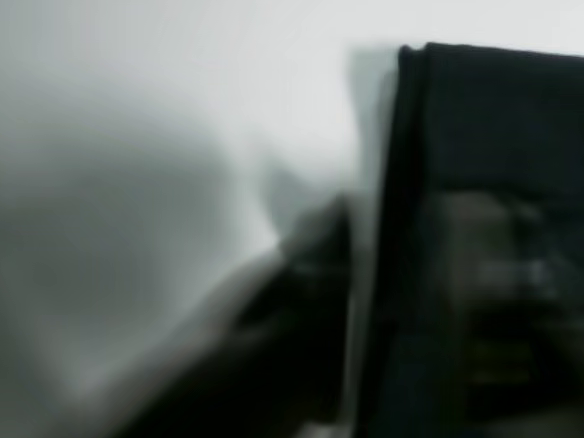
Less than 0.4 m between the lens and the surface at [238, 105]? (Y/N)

Y.

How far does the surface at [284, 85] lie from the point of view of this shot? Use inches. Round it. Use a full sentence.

The distance from the camera to the surface at [284, 85] is 8 in.

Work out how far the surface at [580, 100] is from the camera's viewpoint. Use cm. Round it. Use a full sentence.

The distance from the camera to the surface at [580, 100] is 17 cm.

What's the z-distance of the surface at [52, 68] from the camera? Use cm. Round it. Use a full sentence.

The surface at [52, 68] sits 24 cm from the camera.

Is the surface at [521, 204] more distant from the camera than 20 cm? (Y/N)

N.

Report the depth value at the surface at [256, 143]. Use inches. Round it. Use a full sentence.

Seen from the camera, the surface at [256, 143] lies at a depth of 9 in.

